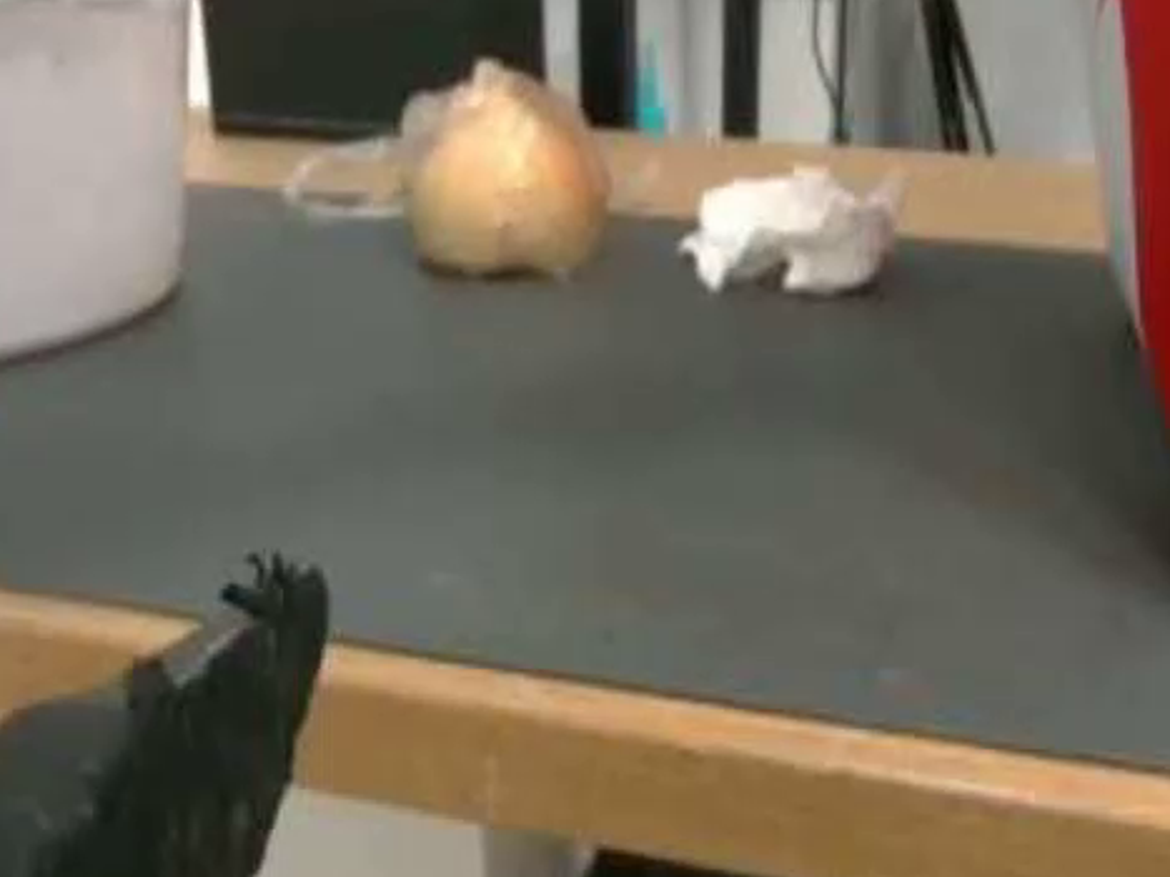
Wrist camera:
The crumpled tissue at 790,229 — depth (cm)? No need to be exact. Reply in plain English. The camera sees the crumpled tissue at 790,229 at a depth of 52 cm.
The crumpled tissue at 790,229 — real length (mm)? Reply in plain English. Physically, the crumpled tissue at 790,229 is about 93 mm in length.
